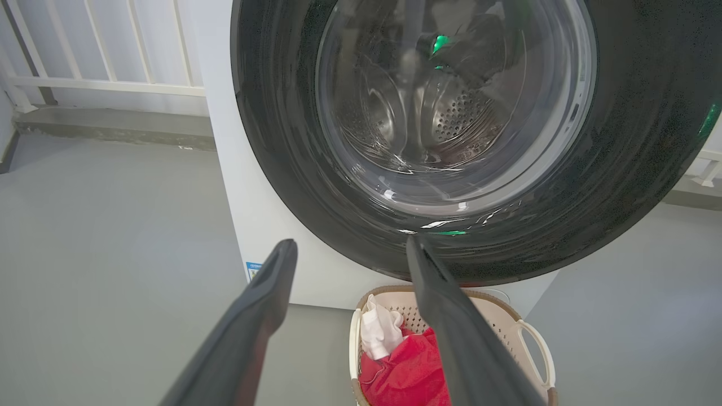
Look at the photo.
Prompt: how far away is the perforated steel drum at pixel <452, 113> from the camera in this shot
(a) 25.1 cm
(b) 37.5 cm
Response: b

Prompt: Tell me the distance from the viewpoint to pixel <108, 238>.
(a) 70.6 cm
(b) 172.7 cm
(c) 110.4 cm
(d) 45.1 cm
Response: a

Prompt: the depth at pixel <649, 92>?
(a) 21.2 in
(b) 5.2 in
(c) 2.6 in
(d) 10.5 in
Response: d

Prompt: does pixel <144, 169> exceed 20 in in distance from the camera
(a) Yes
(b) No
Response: a

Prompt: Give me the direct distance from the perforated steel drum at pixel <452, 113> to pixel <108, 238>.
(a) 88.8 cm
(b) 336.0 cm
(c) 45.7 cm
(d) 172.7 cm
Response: a

